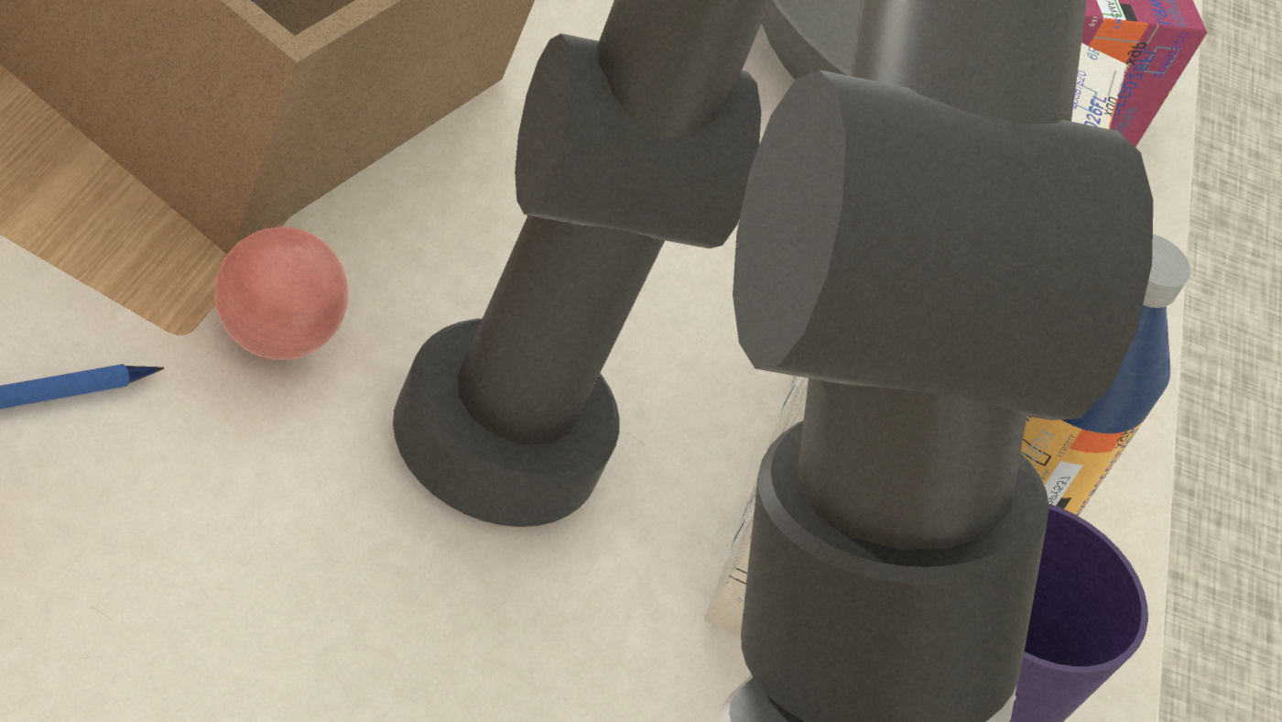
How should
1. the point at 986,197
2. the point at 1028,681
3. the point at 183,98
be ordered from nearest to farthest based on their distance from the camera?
1. the point at 986,197
2. the point at 1028,681
3. the point at 183,98

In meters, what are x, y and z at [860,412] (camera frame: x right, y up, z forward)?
(0.052, -0.012, 0.743)

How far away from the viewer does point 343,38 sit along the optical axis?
131.4 cm

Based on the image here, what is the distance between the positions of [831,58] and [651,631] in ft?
1.33

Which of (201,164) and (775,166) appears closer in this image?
(775,166)

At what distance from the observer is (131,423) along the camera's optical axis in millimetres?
1293

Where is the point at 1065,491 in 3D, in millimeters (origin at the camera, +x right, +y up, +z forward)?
(183, -56, 1349)

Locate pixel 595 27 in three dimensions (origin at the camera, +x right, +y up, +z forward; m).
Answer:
(-0.023, 0.167, 1.561)

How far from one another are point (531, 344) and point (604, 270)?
55 millimetres

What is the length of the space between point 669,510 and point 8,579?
296 mm

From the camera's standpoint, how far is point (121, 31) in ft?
4.42

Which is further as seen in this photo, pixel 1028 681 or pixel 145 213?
pixel 145 213

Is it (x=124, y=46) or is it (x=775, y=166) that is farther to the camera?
(x=124, y=46)

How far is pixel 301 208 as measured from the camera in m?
1.41

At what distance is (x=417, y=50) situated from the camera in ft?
4.57

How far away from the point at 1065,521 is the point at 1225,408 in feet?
4.19

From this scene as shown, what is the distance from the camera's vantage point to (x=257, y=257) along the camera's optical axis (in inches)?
51.46

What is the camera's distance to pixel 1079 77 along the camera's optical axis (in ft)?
4.18

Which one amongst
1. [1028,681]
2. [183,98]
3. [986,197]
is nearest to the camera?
[986,197]

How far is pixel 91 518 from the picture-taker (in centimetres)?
125.4

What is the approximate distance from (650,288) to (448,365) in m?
0.15

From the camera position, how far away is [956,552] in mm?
760

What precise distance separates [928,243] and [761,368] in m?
0.05
